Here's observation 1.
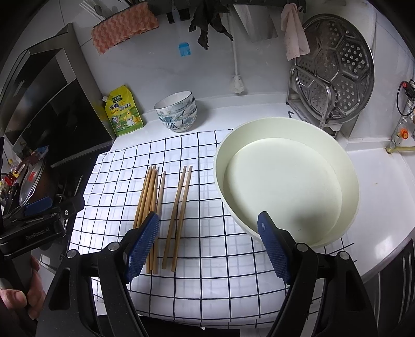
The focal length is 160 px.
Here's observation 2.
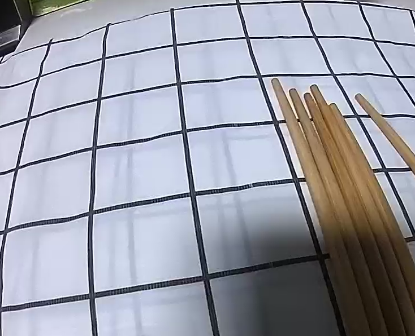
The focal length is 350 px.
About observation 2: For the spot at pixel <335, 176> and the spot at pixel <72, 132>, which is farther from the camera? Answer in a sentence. I think the spot at pixel <72, 132>.
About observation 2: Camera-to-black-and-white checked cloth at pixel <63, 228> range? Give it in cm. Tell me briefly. Roughly 14.7 cm from the viewpoint.
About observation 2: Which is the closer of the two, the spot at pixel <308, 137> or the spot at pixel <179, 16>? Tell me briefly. the spot at pixel <308, 137>
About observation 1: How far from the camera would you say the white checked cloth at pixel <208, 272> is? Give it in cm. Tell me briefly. Depth: 24.0 cm.
